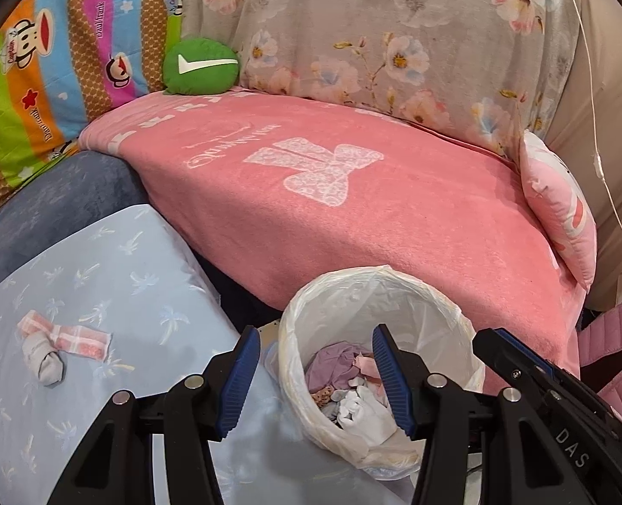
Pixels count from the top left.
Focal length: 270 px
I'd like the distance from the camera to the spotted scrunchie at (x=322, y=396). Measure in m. 0.387 m.
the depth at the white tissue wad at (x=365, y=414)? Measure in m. 0.338 m.
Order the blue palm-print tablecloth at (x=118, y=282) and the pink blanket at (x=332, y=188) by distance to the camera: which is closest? The blue palm-print tablecloth.
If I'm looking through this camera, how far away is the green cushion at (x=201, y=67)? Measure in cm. 83.5 cm.
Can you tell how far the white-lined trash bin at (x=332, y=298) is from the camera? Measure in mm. 343 mm.
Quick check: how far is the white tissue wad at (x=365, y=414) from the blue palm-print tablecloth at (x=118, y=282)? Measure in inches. 15.9 in.
